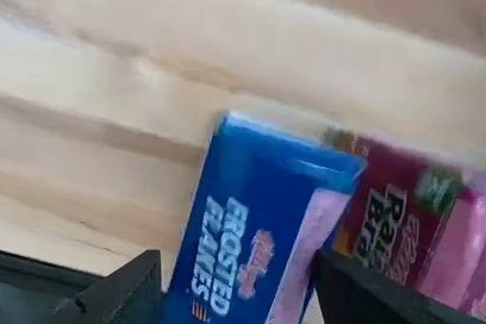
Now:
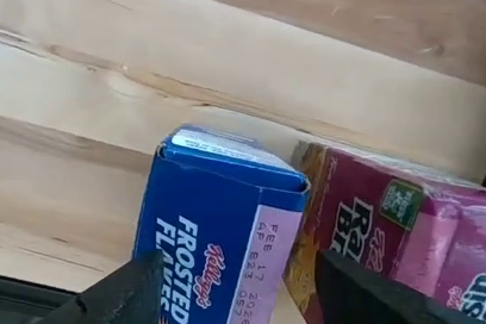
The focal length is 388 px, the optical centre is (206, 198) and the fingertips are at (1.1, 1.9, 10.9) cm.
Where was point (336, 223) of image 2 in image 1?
[366, 212]
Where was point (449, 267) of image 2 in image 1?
out of view
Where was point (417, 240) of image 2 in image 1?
[454, 228]
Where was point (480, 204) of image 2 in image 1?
out of view
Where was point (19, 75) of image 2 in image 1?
[49, 62]
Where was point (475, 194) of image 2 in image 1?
out of view
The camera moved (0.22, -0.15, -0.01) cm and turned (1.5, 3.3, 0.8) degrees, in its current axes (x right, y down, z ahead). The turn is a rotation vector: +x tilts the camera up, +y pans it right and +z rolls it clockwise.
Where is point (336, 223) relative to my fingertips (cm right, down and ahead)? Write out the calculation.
Same point in image 1: (366, 212)
Lens distortion: small
Corrected for the turn = (366, 212) rotated by (-1.5, -3.3, -0.8) degrees = (341, 220)
Disparity in x = 341 - 336 = 5 px, too small to triangulate
Depth ≈ 15.4 cm
Right of the camera = (x - centre x) · depth / focal length = (336 - 206) · 15.4 / 388 = 5.2 cm
Down from the camera = (y - centre y) · depth / focal length = (223 - 198) · 15.4 / 388 = 1.0 cm
From the fingertips = (right, down, depth) - fingertips = (5.2, 1.0, 15.4) - (1.1, 1.9, 10.9) = (4.1, -0.9, 4.5) cm
Is that point where the fingertips would close? no
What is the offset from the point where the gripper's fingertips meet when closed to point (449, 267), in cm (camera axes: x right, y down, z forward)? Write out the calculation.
Same point in image 1: out of view, so can't triangulate
Depth ≈ 10.8 cm
Right of the camera = (x - centre x) · depth / focal length = (449 - 206) · 10.8 / 388 = 6.8 cm
Down from the camera = (y - centre y) · depth / focal length = (267 - 198) · 10.8 / 388 = 1.9 cm
From the fingertips = (right, down, depth) - fingertips = (6.8, 1.9, 10.8) - (1.1, 1.9, 10.9) = (5.7, 0.0, -0.1) cm
Is that point where the fingertips would close? no
